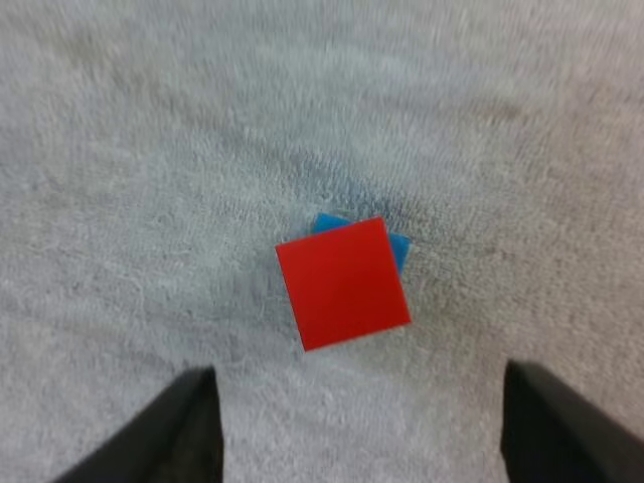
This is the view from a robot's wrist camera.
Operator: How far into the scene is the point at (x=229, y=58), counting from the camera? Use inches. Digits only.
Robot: 11.3
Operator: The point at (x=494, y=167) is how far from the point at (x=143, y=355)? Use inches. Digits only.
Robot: 7.4
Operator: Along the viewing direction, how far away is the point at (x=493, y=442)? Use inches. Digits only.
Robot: 11.5
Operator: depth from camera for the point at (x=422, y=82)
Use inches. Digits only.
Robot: 11.4
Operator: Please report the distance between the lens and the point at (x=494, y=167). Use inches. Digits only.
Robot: 11.4
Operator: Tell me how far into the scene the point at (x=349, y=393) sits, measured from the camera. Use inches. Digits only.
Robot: 11.5
